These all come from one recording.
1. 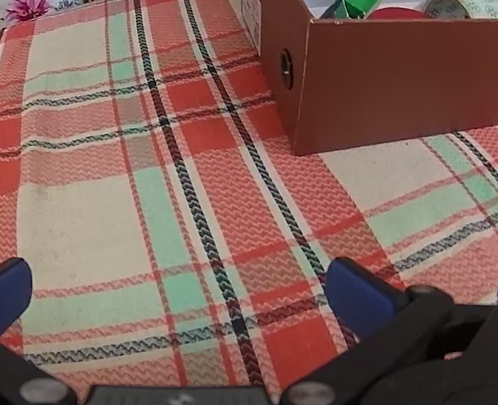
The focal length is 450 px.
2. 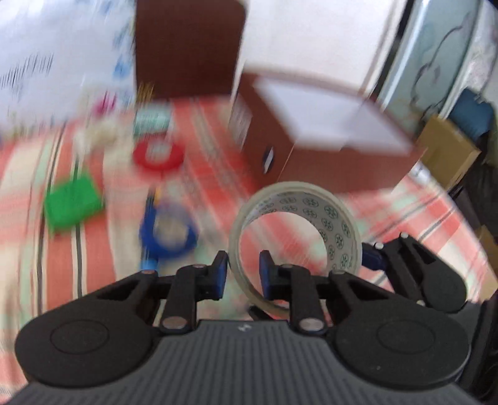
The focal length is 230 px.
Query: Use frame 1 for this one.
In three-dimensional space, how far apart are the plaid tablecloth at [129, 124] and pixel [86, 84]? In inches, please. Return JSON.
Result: {"value_in": 2.6}
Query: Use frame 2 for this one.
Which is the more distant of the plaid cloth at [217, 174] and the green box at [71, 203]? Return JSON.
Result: {"value": "plaid cloth"}
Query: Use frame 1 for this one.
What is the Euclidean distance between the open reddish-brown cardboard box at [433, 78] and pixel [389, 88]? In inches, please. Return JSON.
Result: {"value_in": 1.2}
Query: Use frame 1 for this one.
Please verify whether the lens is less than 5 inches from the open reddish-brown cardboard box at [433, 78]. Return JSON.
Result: {"value": false}
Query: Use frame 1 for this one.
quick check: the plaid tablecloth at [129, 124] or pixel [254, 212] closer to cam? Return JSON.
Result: {"value": "pixel [254, 212]"}
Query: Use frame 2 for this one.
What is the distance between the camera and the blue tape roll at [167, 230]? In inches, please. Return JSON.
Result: {"value_in": 8.4}
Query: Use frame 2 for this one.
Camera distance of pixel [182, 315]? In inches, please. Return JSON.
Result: {"value_in": 2.5}
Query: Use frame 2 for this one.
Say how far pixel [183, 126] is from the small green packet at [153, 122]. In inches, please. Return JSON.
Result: {"value_in": 2.3}
